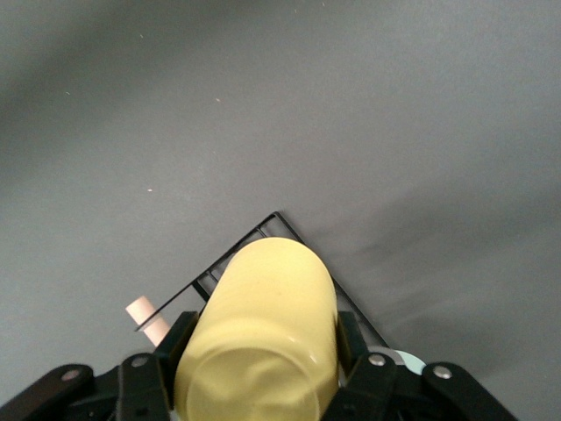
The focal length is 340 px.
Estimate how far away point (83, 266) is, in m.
0.421
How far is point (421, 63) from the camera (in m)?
0.321
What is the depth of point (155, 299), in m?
0.409
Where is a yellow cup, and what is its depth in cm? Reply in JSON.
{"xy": [259, 357], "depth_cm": 11.2}
